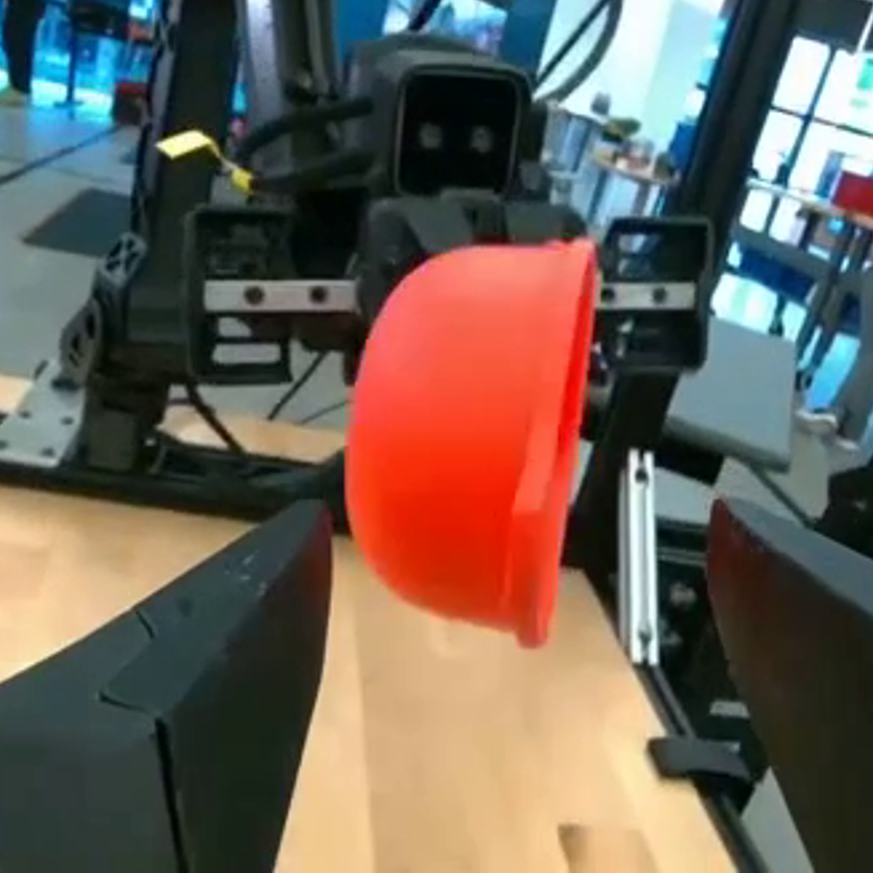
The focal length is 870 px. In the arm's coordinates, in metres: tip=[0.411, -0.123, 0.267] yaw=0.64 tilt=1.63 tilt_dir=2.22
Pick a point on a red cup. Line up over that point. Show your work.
Red cup: pixel (471, 433)
Where the gripper would land: below the image
Error right in the image: about -0.008 m
Error up in the image: about 0.010 m
Image right, in the arm's axes = (cos(yaw), sin(yaw)) = (cos(0.64), sin(0.64)) = (0.802, 0.597)
Image up, in the arm's axes = (-sin(yaw), cos(yaw)) = (-0.597, 0.802)
Move = error right * image right + error up * image up = -0.008 * (0.802, 0.597) + 0.010 * (-0.597, 0.802) = (-0.012, 0.003) m
New position = tip + move = (0.411, -0.123) + (-0.012, 0.003) = (0.399, -0.120) m
Distance to move = sqrt((-0.012)^2 + 0.003^2) = 0.012 m
Lined up before moving (within 0.02 m)? 0.012 < 0.02, so yes
